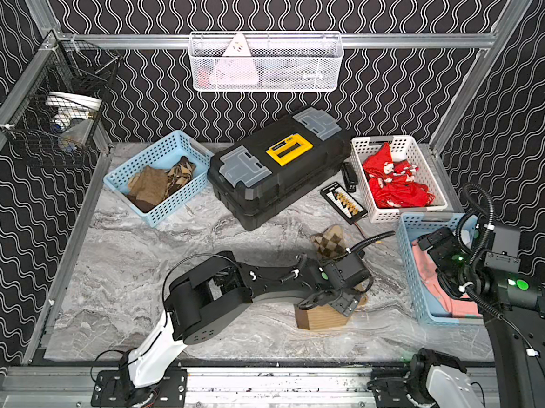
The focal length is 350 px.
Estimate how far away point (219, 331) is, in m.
0.52
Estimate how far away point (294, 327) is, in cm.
84.1
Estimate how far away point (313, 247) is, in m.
0.98
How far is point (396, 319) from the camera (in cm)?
86.1
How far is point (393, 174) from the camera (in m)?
1.05
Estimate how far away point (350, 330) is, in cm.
84.2
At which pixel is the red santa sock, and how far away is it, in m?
(380, 174), 1.034 m
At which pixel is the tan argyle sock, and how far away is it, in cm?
(182, 173), 106.4 cm
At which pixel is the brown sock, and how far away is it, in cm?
(146, 187), 100.5 cm
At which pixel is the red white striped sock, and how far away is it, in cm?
(394, 194), 100.1 cm
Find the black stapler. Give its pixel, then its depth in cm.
(349, 175), 110.2 cm
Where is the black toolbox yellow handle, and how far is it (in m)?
(244, 176), 0.909 m
